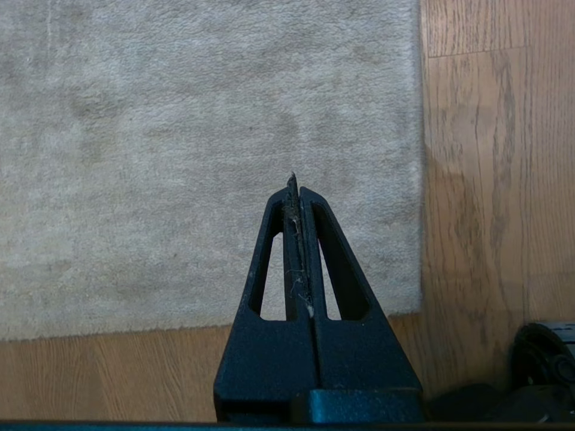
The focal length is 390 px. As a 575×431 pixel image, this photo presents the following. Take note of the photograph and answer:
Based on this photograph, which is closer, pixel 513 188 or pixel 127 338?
pixel 513 188

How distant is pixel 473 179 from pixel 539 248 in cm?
13.4

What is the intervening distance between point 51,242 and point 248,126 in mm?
329

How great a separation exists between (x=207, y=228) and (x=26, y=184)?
265mm

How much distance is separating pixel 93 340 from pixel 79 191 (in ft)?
0.759

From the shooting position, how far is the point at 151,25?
486mm

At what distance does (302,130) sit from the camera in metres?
0.509

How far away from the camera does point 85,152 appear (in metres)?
0.512

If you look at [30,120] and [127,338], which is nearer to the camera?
[30,120]

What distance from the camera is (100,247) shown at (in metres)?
0.534

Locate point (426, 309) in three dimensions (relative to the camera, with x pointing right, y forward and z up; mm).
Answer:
(194, 559, -134)

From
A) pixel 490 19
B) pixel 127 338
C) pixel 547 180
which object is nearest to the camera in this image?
pixel 490 19

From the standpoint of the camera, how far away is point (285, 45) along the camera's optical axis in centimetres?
49.2

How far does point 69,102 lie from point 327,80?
1.127 ft

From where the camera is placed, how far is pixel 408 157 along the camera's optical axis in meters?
0.511

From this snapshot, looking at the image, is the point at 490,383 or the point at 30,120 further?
the point at 490,383

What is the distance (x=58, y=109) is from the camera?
502mm

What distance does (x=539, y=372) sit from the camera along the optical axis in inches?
19.12

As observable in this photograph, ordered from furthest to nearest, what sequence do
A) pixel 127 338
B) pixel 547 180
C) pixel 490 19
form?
pixel 127 338 → pixel 547 180 → pixel 490 19

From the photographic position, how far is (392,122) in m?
0.505

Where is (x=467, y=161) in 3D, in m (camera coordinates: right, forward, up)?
(0.234, 0.525, 0.071)

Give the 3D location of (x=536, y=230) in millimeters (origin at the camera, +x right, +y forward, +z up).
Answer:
(333, 540, -21)

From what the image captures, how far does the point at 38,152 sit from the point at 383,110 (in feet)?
1.536
